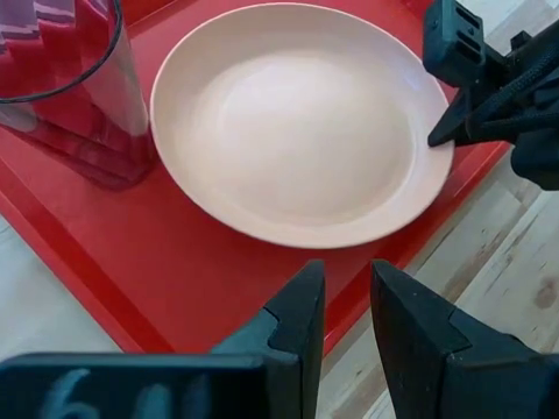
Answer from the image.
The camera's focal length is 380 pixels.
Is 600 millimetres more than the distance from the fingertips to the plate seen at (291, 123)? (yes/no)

Yes.

